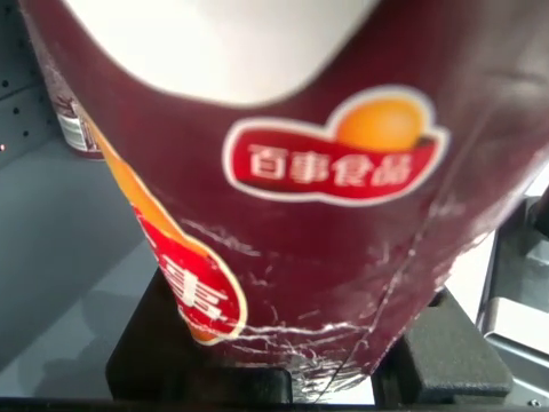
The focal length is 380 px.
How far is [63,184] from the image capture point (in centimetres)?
31.0

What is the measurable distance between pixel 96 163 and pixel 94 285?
0.131m

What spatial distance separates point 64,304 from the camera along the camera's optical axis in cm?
24.0

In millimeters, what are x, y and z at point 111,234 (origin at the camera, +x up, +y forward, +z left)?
(-22, 284, 127)

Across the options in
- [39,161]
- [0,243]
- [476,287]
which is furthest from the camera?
[476,287]

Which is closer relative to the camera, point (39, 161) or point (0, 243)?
point (0, 243)

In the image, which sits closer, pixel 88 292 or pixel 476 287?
pixel 88 292

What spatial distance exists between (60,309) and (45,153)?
166 millimetres

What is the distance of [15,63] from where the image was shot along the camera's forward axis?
0.291 metres

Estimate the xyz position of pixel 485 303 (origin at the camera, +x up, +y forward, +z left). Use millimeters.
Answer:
(-105, 410, -225)

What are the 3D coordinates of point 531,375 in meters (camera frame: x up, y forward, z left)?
(-0.159, 0.359, -0.240)

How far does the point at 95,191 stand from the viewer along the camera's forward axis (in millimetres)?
311

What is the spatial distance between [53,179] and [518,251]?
0.498 metres

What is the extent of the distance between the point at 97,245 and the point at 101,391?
10.7 cm

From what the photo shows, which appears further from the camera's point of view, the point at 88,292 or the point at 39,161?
the point at 39,161

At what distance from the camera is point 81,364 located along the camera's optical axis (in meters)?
0.217

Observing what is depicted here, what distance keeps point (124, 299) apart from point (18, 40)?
0.725 ft

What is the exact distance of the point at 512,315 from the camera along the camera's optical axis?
384 millimetres

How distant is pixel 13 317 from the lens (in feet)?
0.746

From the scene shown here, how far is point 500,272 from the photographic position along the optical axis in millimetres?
428

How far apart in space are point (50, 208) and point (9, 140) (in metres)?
0.080

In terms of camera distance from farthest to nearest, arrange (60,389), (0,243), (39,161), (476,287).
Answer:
(476,287) → (39,161) → (0,243) → (60,389)

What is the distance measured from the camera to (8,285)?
24.0cm
